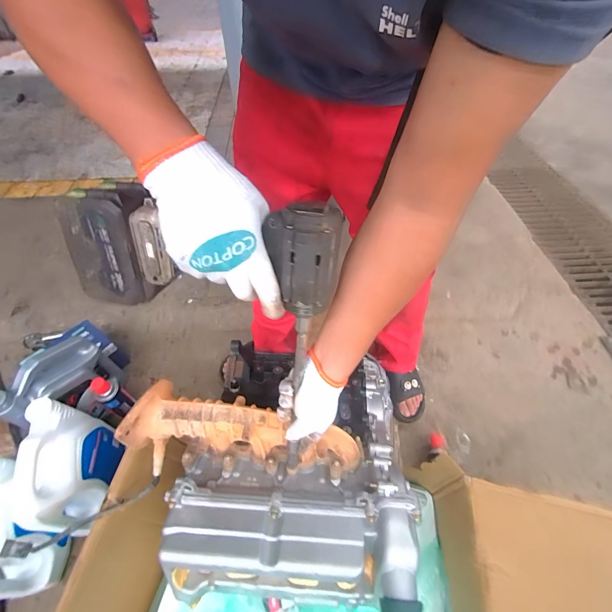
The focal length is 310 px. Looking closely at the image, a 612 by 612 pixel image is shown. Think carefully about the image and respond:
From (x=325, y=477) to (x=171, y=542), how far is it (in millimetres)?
246

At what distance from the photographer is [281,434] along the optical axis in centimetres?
51.2

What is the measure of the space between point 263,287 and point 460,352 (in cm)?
91.7

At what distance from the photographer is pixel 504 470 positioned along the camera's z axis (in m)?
0.794

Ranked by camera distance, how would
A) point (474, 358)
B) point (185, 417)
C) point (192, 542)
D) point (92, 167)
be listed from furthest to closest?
1. point (92, 167)
2. point (474, 358)
3. point (185, 417)
4. point (192, 542)

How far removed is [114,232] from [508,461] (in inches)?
38.89

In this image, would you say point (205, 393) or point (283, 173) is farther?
point (205, 393)

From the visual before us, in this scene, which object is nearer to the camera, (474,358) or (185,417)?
(185,417)

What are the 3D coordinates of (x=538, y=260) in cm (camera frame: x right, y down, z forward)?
(96.2, -18.7, 129.2)

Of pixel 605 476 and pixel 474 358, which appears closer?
pixel 605 476

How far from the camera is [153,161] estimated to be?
0.255 metres

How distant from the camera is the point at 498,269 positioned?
1241 millimetres

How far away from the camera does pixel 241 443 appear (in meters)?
0.563

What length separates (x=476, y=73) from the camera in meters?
0.204

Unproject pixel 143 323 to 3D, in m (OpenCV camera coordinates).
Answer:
(-0.570, 0.061, 1.098)

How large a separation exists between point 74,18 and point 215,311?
0.926 m

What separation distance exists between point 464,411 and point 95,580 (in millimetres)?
901

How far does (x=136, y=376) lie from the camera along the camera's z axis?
1.004 meters

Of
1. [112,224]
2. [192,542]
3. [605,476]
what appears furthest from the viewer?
[605,476]

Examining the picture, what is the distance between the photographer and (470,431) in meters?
0.867

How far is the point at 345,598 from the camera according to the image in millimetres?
465

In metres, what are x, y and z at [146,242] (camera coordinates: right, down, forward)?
(-0.159, -0.063, 0.311)

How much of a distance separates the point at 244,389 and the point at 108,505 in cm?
30.8
